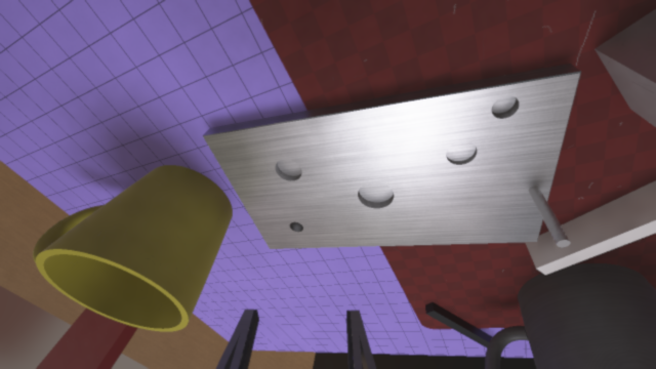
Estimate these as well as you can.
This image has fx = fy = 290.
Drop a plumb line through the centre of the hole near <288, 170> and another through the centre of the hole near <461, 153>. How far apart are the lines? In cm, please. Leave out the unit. 9
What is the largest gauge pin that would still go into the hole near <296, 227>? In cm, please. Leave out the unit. 1
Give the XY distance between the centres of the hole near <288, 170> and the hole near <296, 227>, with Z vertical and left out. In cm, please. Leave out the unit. 5
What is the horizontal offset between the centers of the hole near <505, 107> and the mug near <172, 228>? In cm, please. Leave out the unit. 21
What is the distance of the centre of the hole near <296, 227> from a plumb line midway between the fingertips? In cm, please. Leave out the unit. 5
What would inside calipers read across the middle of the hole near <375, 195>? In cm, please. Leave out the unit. 2
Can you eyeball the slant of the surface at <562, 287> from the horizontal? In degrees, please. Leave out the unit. 86
